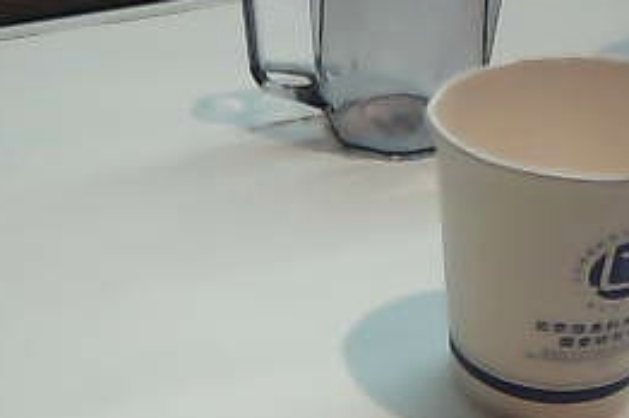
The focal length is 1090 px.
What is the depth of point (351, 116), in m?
0.447
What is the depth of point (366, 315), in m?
0.363
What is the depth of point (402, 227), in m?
0.408
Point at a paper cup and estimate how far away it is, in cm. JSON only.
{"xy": [584, 243], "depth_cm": 27.2}
